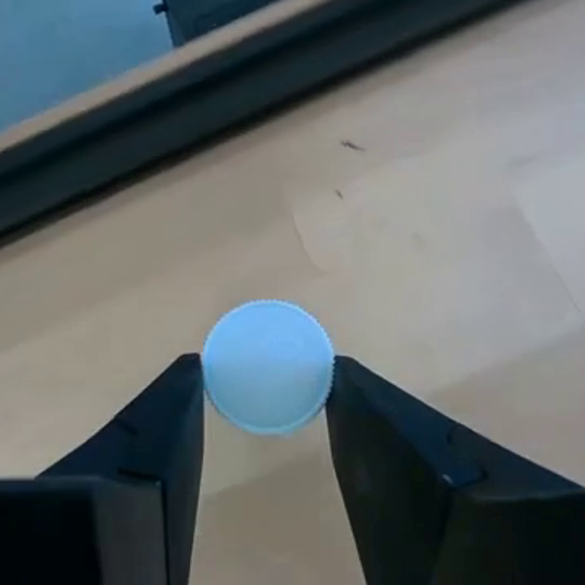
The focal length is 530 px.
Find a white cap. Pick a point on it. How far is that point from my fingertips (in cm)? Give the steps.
Where the fingertips would meet: pixel (270, 388), depth ≈ 11.0 cm
White cap: pixel (268, 355), depth ≈ 10.3 cm
Ahead = object depth - fingertip depth = 10.3 - 11.0 = -0.7 cm
Right of the fingertips ≈ -0.1 cm
Down from the fingertips ≈ -0.8 cm
Distance = sqrt(ahead^2 + right^2 + down^2) = sqrt((-0.7)^2 + (-0.1)^2 + (-0.8)^2) = 1.1 cm
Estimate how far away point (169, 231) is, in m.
0.170
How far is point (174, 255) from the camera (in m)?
0.169
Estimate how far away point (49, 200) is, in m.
0.161
